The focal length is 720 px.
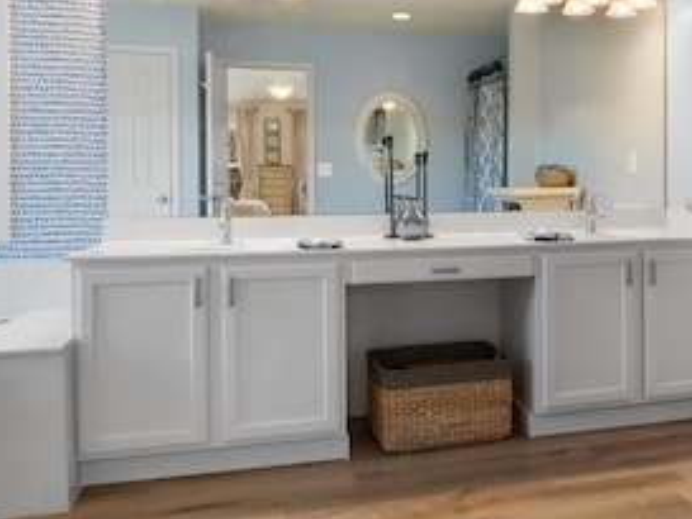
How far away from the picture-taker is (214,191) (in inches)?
128

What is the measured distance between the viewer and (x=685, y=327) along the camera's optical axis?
298 centimetres

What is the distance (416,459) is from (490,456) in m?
0.29

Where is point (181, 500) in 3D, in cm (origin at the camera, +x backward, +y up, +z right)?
(-275, -80, -52)

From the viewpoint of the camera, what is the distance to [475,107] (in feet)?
10.8

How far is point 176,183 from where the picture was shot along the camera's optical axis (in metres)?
3.23

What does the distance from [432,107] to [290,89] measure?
64cm

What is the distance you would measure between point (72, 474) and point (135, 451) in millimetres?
196

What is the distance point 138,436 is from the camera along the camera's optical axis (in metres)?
2.84

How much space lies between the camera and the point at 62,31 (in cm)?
317

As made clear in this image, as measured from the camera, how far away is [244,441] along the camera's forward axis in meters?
2.89

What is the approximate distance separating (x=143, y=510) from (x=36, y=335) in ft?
2.35

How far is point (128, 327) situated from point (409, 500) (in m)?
1.15

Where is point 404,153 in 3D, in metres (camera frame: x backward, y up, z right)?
(-3.29, 0.49, 0.28)

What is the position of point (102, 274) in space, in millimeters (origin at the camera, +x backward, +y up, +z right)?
(-2758, -32, -806)

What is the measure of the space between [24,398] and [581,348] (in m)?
2.01

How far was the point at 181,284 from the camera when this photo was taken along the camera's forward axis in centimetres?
279

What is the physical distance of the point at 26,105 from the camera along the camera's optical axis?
3200 millimetres
